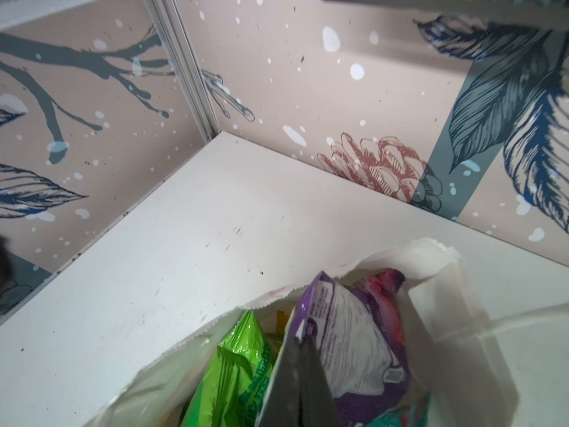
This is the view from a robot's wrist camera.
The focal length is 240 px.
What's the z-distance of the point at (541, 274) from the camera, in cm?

Looks like 35.9 centimeters.

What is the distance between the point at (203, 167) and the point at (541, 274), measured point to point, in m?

Roughly 0.678 meters.

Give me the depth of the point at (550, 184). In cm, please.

That's 32.1 centimeters.

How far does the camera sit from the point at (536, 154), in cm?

Roughly 30.9 centimeters from the viewpoint.

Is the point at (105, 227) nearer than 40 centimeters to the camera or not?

No.

